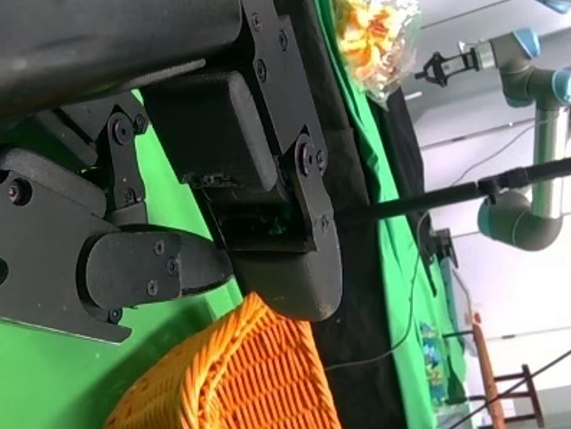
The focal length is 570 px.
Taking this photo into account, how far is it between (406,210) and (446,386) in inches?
16.37

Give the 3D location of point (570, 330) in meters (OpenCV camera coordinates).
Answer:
(0.995, 0.405, 2.021)

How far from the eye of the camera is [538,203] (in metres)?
1.455

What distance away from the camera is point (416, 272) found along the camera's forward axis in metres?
1.066

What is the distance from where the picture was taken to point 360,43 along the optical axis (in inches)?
34.91

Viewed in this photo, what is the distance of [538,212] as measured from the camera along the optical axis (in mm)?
1458

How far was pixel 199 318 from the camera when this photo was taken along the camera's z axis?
0.457 meters

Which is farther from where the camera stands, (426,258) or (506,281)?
(506,281)

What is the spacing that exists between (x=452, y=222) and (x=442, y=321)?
77.2cm

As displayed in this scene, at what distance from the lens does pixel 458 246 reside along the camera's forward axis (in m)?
2.082

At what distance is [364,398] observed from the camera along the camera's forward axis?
37.21 inches

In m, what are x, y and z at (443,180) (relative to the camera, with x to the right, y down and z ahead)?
(0.546, -0.118, 1.979)

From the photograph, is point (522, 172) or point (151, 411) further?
point (522, 172)

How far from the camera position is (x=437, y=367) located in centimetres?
105.7

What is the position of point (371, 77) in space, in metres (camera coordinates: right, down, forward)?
(0.140, -0.224, 0.920)

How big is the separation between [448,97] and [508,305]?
2.794 ft

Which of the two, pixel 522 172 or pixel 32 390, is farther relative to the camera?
pixel 522 172

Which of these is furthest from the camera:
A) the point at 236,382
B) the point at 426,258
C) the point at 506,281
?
the point at 506,281

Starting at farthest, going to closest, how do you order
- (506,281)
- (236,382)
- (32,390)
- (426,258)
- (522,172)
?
(506,281)
(426,258)
(522,172)
(236,382)
(32,390)

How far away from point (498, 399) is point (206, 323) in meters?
0.813

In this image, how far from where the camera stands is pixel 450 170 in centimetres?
196.3

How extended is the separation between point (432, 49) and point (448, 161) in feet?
1.253

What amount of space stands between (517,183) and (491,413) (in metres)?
0.526
